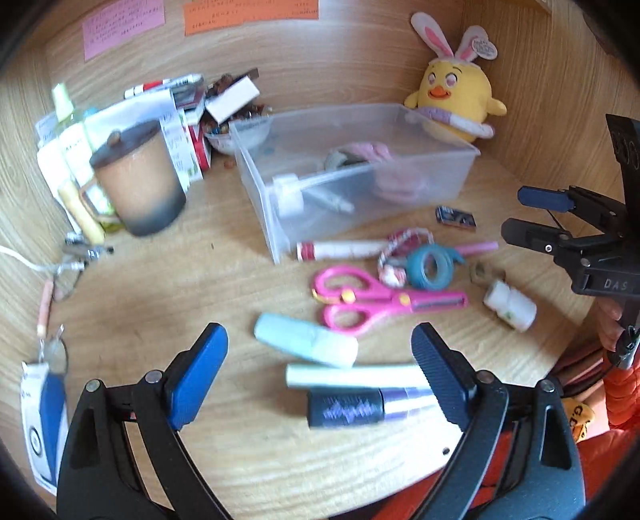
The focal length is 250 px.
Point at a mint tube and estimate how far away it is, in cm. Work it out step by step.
Location: (306, 346)
Edges: (299, 358), (311, 322)
Size in pixels = √((311 − 299)² + (358 − 322)²) = 38 px
True size ≈ 2.6 cm
Distance = focal length × true size / size in pixels = 250 × 2.6 / 38 = 17.1 cm
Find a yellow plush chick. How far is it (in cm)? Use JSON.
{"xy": [454, 104], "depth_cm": 30.4}
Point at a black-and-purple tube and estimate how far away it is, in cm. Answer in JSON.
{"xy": [360, 408], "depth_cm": 11.9}
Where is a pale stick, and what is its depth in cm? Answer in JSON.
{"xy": [352, 376], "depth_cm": 14.3}
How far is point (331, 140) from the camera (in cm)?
32.0
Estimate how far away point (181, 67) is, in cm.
24.7
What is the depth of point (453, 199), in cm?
28.2
